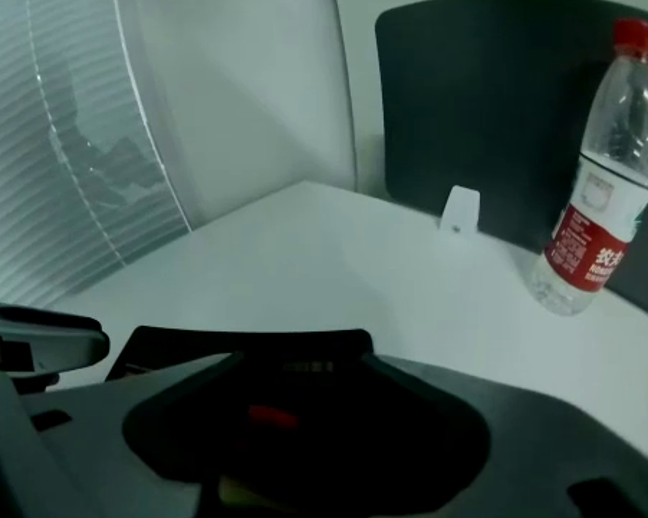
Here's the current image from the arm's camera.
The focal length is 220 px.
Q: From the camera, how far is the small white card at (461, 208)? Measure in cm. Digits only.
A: 22.6
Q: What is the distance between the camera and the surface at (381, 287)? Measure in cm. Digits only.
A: 20.2
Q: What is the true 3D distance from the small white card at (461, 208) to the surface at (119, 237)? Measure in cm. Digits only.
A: 53.5
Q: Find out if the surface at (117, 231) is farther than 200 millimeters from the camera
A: Yes.
